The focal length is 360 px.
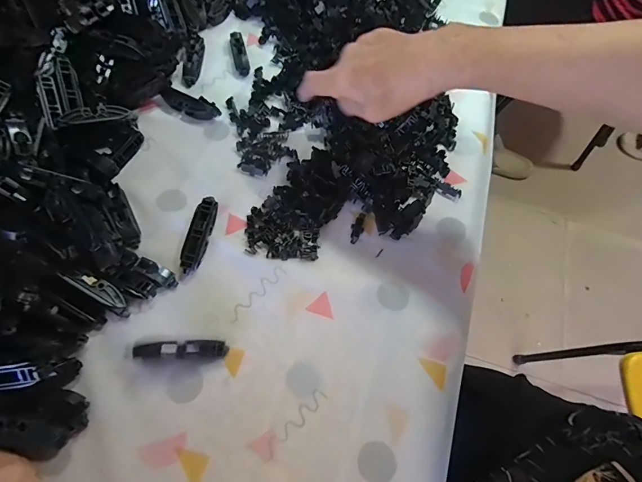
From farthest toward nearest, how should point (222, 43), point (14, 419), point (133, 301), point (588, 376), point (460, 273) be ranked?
point (588, 376), point (222, 43), point (460, 273), point (133, 301), point (14, 419)

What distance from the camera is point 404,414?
1.047ft

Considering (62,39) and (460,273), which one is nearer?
(460,273)

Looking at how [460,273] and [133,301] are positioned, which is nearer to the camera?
[133,301]

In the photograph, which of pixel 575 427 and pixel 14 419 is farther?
pixel 575 427

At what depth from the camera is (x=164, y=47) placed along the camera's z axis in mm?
456

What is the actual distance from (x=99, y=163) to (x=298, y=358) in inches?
11.08

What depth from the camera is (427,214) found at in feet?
1.331

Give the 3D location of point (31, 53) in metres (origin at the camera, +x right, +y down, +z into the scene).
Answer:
(-0.323, -0.209, 0.398)

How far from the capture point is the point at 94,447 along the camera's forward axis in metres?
0.299

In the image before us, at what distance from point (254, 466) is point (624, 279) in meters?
1.148

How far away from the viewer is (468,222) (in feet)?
1.315

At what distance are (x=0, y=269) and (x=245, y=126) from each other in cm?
27.6

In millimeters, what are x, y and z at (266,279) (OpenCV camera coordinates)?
(-55, 38, 361)

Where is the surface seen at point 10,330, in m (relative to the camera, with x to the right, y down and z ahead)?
(-0.247, 0.072, 0.284)

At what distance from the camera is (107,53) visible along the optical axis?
44.4 cm

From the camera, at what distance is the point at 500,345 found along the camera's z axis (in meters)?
0.910

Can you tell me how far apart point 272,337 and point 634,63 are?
342 mm

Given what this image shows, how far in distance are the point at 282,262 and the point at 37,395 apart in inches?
9.13

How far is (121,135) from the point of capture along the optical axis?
0.412 meters

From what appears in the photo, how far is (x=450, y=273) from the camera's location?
379 millimetres

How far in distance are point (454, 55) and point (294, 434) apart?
0.331 m

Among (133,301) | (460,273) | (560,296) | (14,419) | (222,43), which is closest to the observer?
(14,419)
